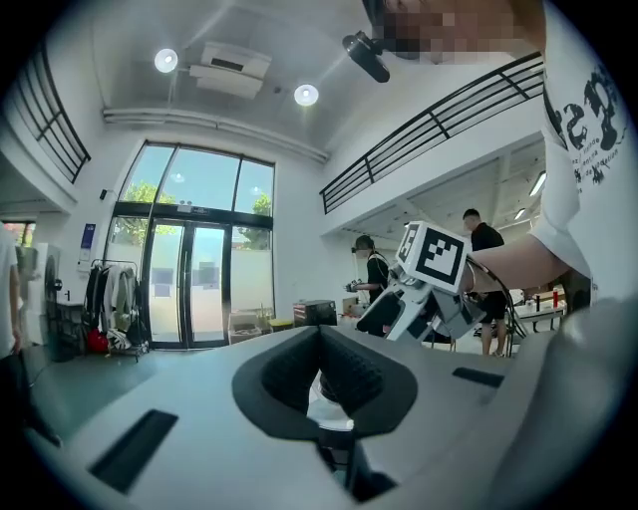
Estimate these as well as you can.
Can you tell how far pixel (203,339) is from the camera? approximately 259.2 cm
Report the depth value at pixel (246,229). approximately 354.4 cm
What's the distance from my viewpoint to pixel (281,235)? approximately 381.1 cm
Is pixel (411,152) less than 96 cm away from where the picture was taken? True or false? false
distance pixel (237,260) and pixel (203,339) approximately 198.3 cm
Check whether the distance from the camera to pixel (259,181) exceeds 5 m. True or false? false
